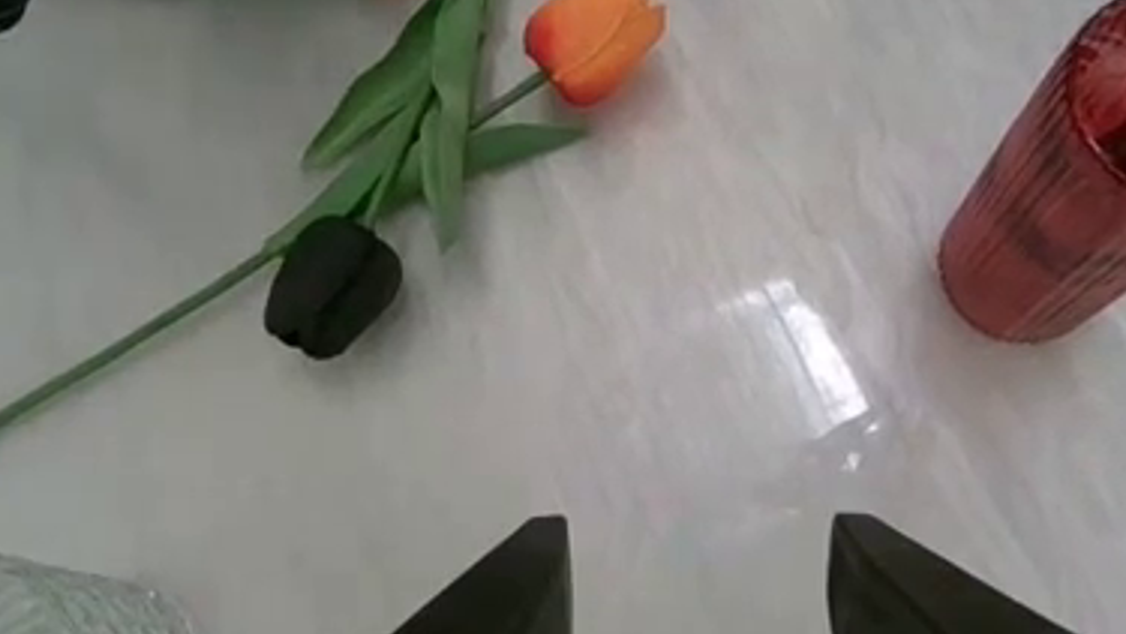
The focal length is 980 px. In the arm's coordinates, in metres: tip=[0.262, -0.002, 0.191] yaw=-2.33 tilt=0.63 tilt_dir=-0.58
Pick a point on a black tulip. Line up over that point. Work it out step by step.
Black tulip: at (328, 292)
Spot straight below the gripper: (726, 618)
Offset right in the picture ≈ -0.116 m
Offset up in the picture ≈ 0.094 m
Picture right, in the arm's axes = (cos(yaw), sin(yaw)) = (cos(-2.33), sin(-2.33)) = (-0.688, -0.725)
Picture up, in the arm's axes = (-sin(yaw), cos(yaw)) = (0.725, -0.688)
Move = offset right × picture right + offset up × picture up = -0.116 × (-0.688, -0.725) + 0.094 × (0.725, -0.688) = (0.148, 0.019) m
Goal = tip + move = (0.262, -0.002) + (0.148, 0.019) = (0.410, 0.017) m
Length of the move = √(0.148² + 0.019²) = 0.149 m
Lined up to begin with (within 0.02 m)? 0.149 ≥ 0.02, so no
